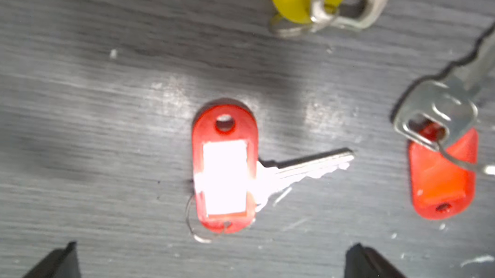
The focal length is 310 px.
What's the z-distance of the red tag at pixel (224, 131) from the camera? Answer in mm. around 102 mm
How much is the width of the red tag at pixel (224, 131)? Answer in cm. around 2.2 cm
